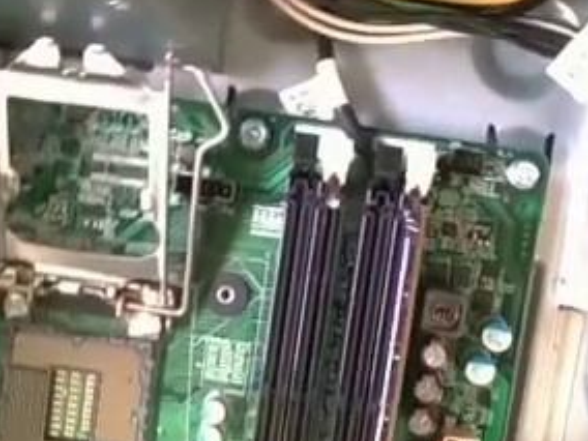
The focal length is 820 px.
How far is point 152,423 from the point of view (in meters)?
0.223

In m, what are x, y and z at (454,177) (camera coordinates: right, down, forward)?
(0.043, -0.011, 0.215)

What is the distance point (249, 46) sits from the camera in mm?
228

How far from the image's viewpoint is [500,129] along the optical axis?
0.224 metres

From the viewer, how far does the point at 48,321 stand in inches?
8.75

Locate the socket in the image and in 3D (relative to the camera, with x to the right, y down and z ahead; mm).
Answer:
(71, 398), at (-60, 49, 223)

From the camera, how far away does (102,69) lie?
194 mm

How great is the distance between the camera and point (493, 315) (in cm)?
21.4

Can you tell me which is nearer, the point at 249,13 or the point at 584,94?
the point at 584,94

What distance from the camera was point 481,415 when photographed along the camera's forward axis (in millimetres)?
216

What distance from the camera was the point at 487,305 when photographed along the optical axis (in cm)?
21.6

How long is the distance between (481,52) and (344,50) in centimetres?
3.7

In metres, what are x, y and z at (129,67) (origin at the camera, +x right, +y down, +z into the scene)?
(-0.038, -0.035, 0.196)

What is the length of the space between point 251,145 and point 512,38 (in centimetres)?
7.3

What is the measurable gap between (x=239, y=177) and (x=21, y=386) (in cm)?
8.1

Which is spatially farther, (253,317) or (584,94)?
(253,317)

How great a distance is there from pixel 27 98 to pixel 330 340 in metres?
0.102

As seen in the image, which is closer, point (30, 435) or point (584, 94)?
point (584, 94)
